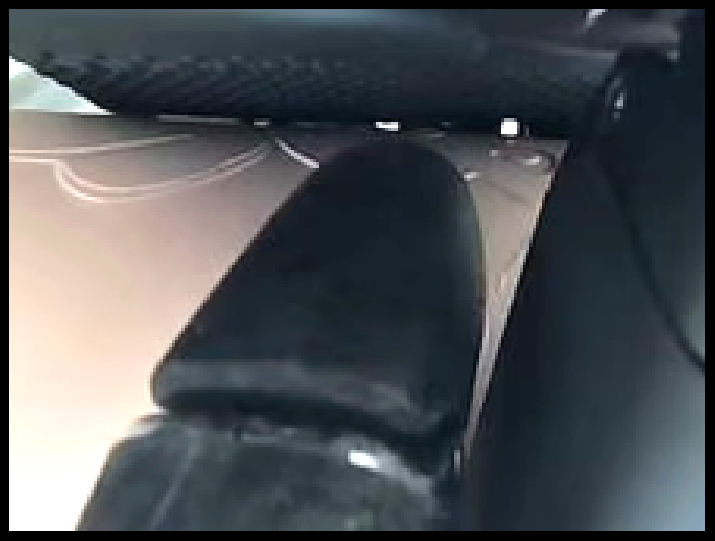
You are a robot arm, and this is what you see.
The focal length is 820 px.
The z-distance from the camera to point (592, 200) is 6.6 cm.
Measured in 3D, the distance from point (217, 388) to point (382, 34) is 3.0 cm.
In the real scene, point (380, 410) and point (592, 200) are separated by 2.4 cm, point to point.
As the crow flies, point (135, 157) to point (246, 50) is 3.8 cm.
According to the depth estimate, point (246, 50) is 6.7 cm from the camera.
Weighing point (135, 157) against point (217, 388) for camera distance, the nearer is point (217, 388).
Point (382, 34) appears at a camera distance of 6.2 cm.
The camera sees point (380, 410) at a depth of 6.2 cm.
